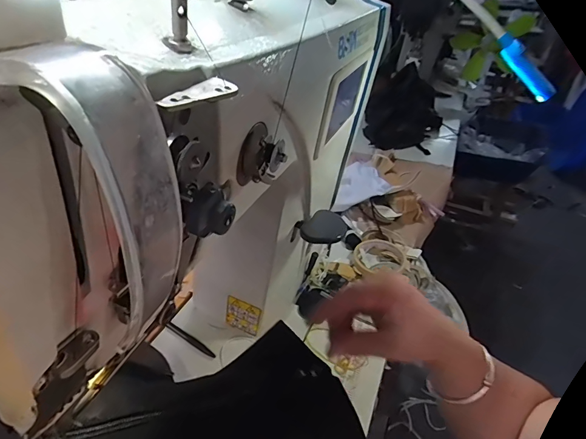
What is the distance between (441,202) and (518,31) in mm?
981

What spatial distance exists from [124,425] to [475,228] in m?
2.024

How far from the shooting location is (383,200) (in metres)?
0.805

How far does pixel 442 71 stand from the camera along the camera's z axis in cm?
156.5

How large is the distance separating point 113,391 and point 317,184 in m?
0.505

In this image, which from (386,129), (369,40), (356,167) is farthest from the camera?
(386,129)

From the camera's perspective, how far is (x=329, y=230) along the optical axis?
1.431 ft

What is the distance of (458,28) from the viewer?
5.456 ft

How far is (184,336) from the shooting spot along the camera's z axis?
0.520 metres

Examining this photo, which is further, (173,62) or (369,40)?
(369,40)

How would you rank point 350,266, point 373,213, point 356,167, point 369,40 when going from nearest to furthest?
point 369,40
point 350,266
point 373,213
point 356,167

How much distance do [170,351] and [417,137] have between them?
0.916 meters

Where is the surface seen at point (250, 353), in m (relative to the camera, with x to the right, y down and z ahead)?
(-0.037, 0.117, 0.339)

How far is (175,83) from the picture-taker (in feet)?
0.521

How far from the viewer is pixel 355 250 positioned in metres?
0.677

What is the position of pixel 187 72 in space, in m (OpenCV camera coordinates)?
(-0.044, -0.062, 0.164)

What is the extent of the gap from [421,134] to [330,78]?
0.894 m

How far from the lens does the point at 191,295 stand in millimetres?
562

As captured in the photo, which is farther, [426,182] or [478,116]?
[478,116]

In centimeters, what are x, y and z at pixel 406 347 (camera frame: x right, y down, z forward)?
(9.2, 10.3, 31.4)

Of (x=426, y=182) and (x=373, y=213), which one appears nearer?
(x=373, y=213)

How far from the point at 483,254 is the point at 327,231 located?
65.53 inches

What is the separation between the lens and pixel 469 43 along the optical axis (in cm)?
152.6
